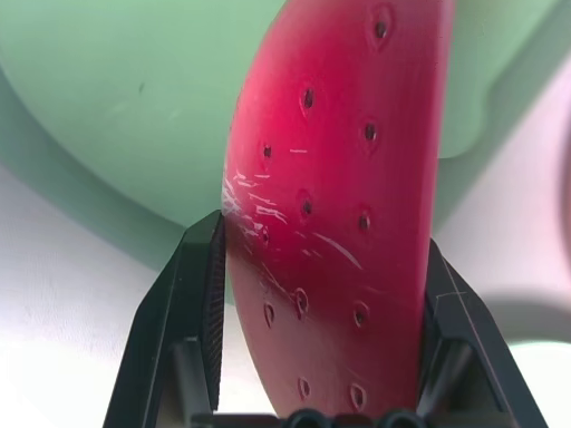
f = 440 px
Prompt: The spot at pixel (185, 382) is how far from the spot at pixel (340, 127) in cm?
Response: 5.6

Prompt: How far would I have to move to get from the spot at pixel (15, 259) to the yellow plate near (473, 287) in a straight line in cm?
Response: No yellow plate in view.

Prompt: Estimate, in the real 3D scene, the distance from the toy watermelon wedge near (345, 182) to the spot at pixel (301, 110). (Unit: cm)
Response: 1.8

